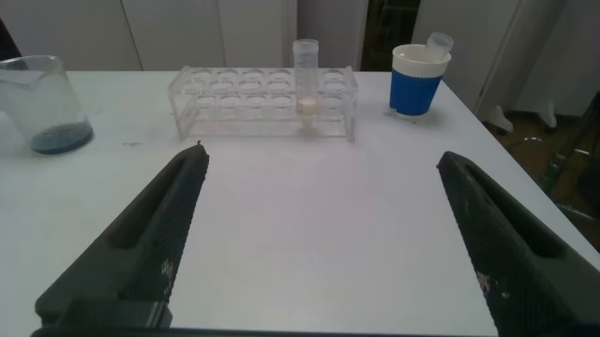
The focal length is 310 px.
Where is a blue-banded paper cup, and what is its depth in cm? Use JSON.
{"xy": [417, 73], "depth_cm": 40.6}
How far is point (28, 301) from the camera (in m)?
0.24
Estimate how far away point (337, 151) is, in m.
0.40
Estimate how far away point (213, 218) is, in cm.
30.8
